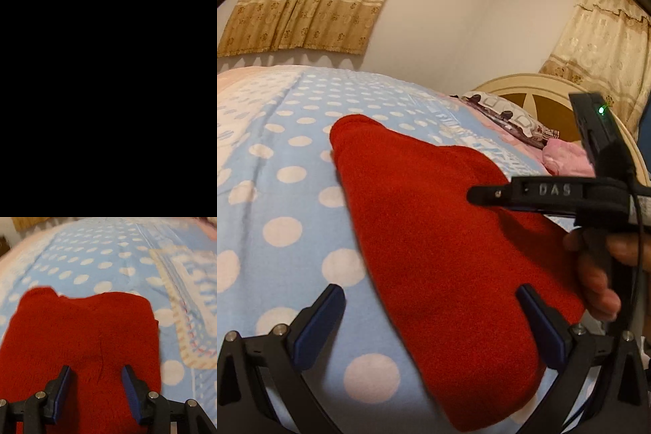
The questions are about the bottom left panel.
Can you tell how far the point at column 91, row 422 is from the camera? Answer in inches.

3.5 inches.

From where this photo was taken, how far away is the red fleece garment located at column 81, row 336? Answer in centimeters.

About 13.5 centimeters.

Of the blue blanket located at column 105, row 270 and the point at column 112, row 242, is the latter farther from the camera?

Yep.

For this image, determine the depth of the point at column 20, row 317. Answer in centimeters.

It's roughly 16.3 centimeters from the lens.

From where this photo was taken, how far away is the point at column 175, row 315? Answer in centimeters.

16.5 centimeters.

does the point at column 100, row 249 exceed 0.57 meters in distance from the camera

Nope.

